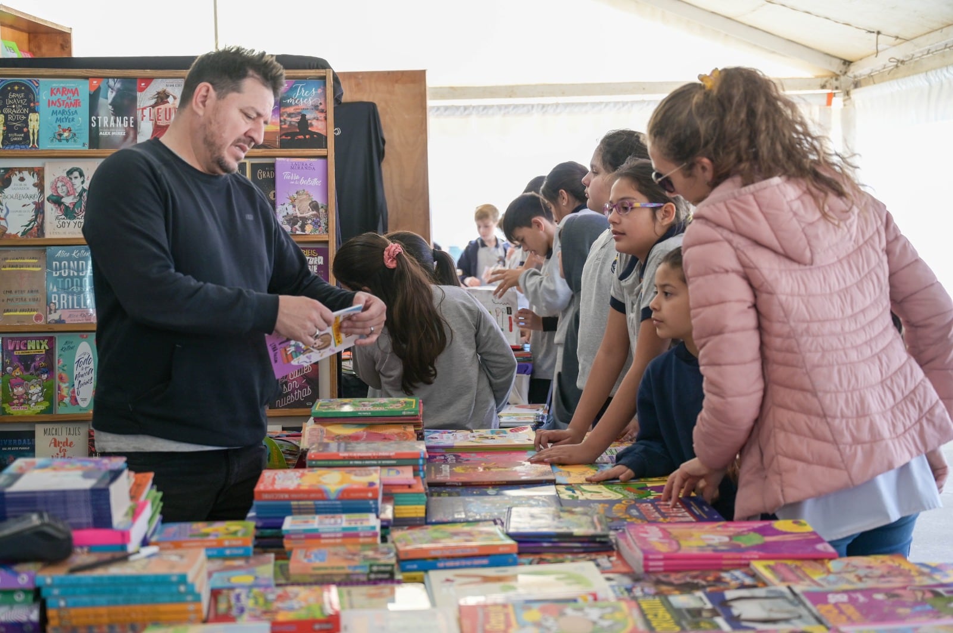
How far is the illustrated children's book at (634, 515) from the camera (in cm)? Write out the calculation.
Edge pixels: (561, 501), (725, 520)
True size ~ 32.4 cm
Apparent size = sqrt((725 - 561)**2 + (520 - 501)**2) = 165 px
Focal length ~ 860 px
Depth = focal length * true size / apparent size = 860 * 32.4 / 165 = 168.9 cm
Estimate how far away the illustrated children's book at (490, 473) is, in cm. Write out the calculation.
Edge pixels: (426, 474), (553, 473)
True size ~ 28.6 cm
Apparent size = sqrt((553 - 426)**2 + (474 - 473)**2) = 127 px
Depth = focal length * true size / apparent size = 860 * 28.6 / 127 = 193.7 cm
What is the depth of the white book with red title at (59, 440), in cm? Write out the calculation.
Edge pixels: (35, 440), (88, 439)
True size ~ 23.3 cm
Apparent size = sqrt((88 - 35)**2 + (440 - 439)**2) = 53 px
Depth = focal length * true size / apparent size = 860 * 23.3 / 53 = 378.1 cm
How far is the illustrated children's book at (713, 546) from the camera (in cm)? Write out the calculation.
Edge pixels: (618, 549), (828, 543)
True size ~ 34.4 cm
Apparent size = sqrt((828 - 618)**2 + (549 - 543)**2) = 210 px
Depth = focal length * true size / apparent size = 860 * 34.4 / 210 = 140.9 cm
